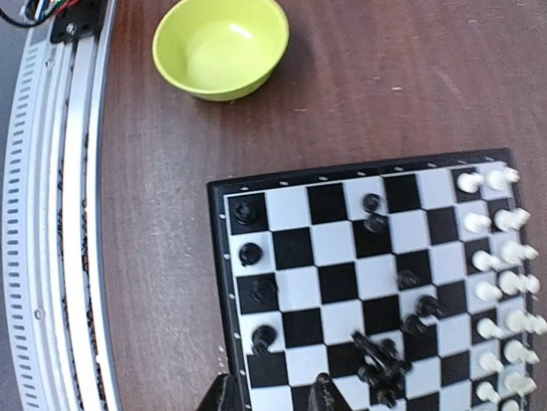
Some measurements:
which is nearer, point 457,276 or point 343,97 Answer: Measured from the camera, the closer of point 457,276 and point 343,97 is point 457,276.
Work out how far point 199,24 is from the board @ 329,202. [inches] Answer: Straight-line distance, point 199,24 to the board @ 329,202: 8.0 in.
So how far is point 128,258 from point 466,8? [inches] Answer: In the real scene, point 128,258 and point 466,8 are separated by 17.8 in, point to point.
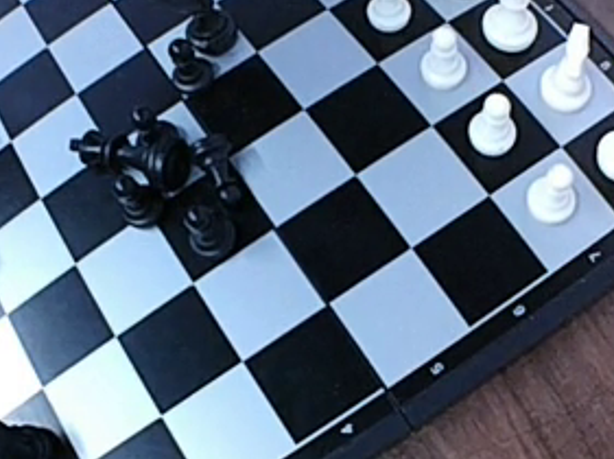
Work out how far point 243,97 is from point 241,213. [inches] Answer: Straight-line distance, point 243,97 to point 241,213: 1.8 in.
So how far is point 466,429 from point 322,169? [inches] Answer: In the real scene, point 466,429 and point 322,169 are separated by 3.8 in, point to point.
